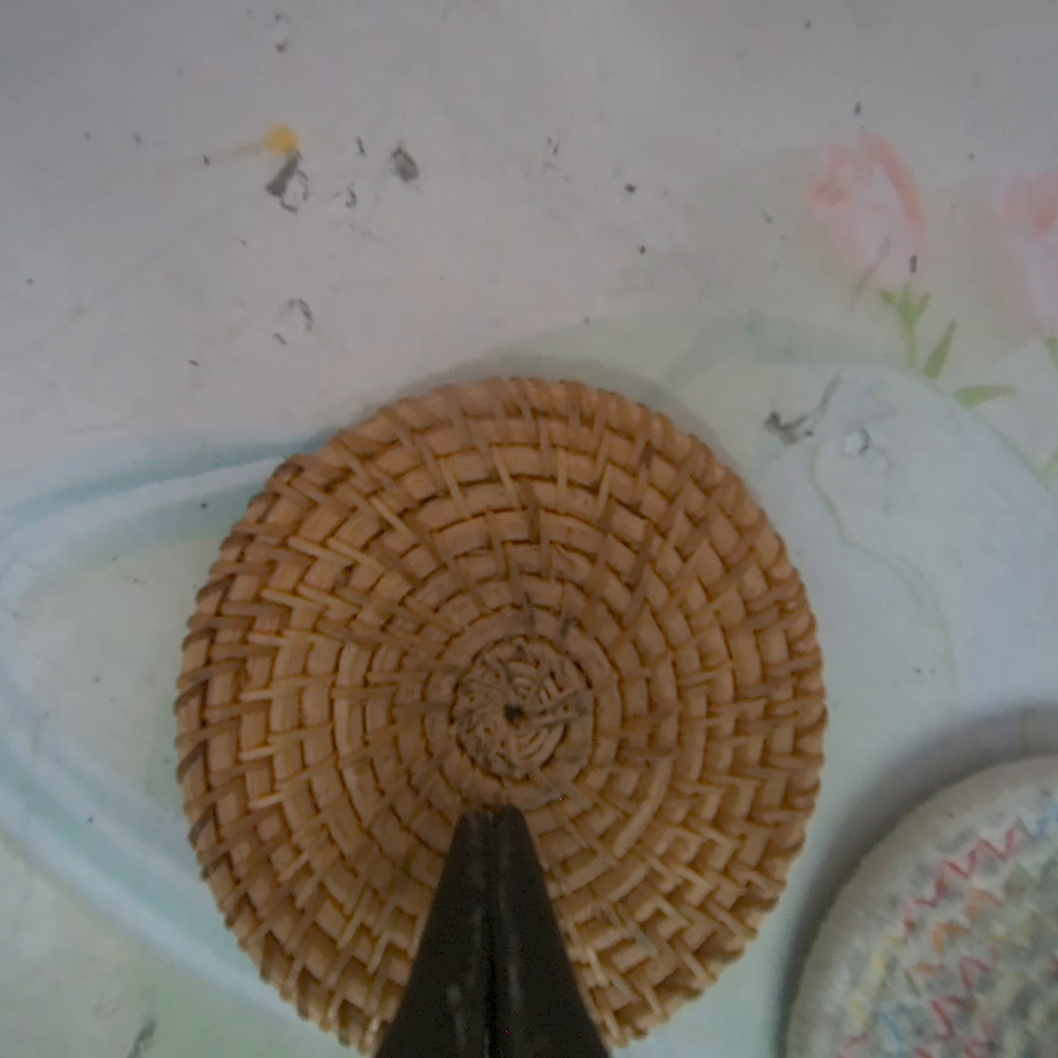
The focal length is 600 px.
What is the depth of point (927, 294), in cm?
11.3
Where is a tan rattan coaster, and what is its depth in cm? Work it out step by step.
Position in the image: (505, 604)
Edges: (178, 717), (823, 708)
Span in the image = sqrt((823 - 178)^2 + (717 - 708)^2) = 645 px
Physical span: about 10.6 cm
Distance from the camera = focal length * physical span / span in the image = 600 * 10.6 / 645 = 9.9 cm
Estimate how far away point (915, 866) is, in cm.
10.5
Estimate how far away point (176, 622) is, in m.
0.098
